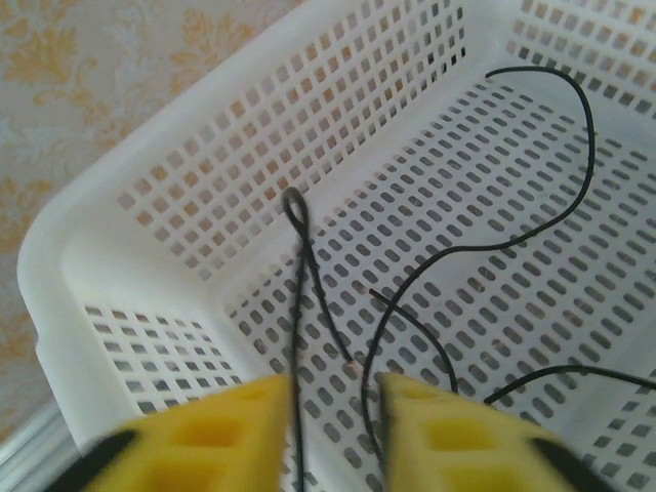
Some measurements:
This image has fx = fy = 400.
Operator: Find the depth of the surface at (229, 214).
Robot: Close to 23.7 cm.
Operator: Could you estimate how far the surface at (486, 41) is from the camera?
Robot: 28.7 cm, roughly.
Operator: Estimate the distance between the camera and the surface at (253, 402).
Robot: Its depth is about 7.8 cm.
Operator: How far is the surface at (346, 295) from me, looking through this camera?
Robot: 24.0 cm.
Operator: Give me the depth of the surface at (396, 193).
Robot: The surface at (396, 193) sits about 26.5 cm away.
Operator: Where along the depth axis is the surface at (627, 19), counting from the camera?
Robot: 22.9 cm from the camera.
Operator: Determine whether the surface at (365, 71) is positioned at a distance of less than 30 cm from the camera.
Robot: Yes.
